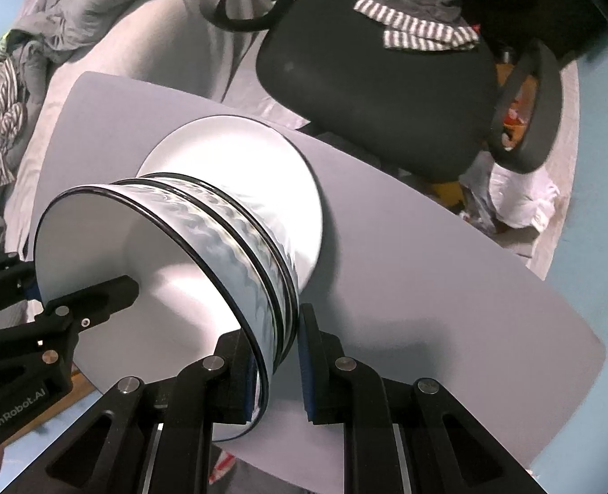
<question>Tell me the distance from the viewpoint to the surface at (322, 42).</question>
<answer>The camera sees the surface at (322, 42) at a depth of 40.6 centimetres.</answer>
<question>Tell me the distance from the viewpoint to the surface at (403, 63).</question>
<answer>The camera sees the surface at (403, 63) at a depth of 39.3 centimetres.</answer>
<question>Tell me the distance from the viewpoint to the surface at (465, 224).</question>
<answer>The camera sees the surface at (465, 224) at a depth of 21.1 centimetres.</answer>
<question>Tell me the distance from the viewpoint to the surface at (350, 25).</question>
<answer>The camera sees the surface at (350, 25) at a depth of 39.4 centimetres.</answer>
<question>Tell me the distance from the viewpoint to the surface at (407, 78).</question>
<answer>The camera sees the surface at (407, 78) at a depth of 39.6 centimetres.</answer>
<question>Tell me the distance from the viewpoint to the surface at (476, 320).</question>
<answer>The camera sees the surface at (476, 320) at a depth of 21.6 centimetres.</answer>
